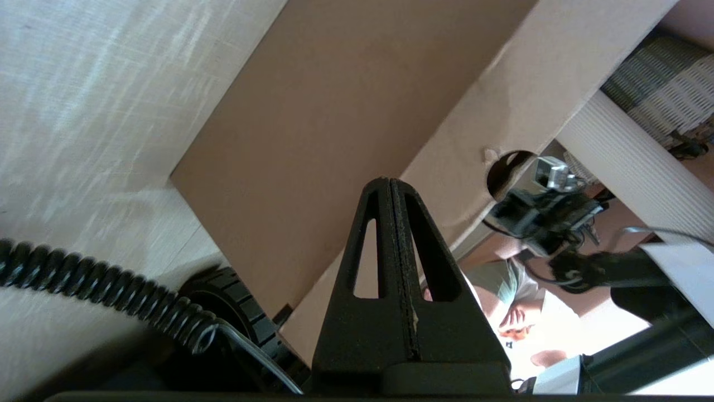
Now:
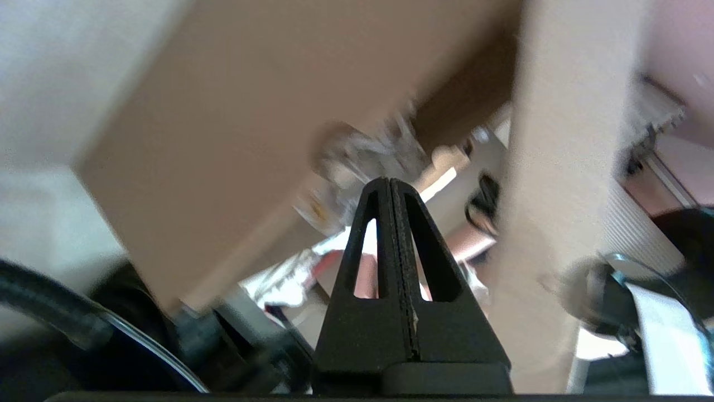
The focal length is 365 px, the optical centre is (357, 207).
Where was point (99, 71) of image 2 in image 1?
[205, 80]
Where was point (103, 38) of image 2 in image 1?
[212, 47]
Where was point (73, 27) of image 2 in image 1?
[190, 37]
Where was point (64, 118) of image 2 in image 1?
[171, 130]
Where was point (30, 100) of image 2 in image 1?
[147, 115]
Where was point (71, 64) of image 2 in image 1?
[183, 75]
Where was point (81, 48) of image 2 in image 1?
[193, 59]
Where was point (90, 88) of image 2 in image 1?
[195, 99]
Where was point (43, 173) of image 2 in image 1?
[148, 187]
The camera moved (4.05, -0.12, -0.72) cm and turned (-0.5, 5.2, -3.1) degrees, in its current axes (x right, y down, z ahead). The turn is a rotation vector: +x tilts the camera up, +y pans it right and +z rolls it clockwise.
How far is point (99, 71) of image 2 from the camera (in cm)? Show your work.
In image 1: (205, 80)
Lens distortion: small
Without the rotation = (205, 80) rotated by (0.5, -5.2, 3.1) degrees = (172, 62)
Parallax in x = 172 - 99 = 73 px
Pixels from centre = 172 - 357 = -185 px
Depth = (focal length * move right - pixels from centre * move ahead) / parallax = (365 * 4.05 - (-185) * (-0.72)) / 73 = (1478.25 - 133.2) / 73 = 1345.05 / 73 = 18.4 cm
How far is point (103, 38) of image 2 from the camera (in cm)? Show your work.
In image 1: (212, 47)
Lens distortion: small
Without the rotation = (212, 47) rotated by (0.5, -5.2, 3.1) degrees = (181, 28)
Parallax in x = 181 - 103 = 78 px
Pixels from centre = 181 - 357 = -176 px
Depth = (focal length * move right - pixels from centre * move ahead) / parallax = (365 * 4.05 - (-176) * (-0.72)) / 78 = (1478.25 - 126.72) / 78 = 1351.53 / 78 = 17.3 cm
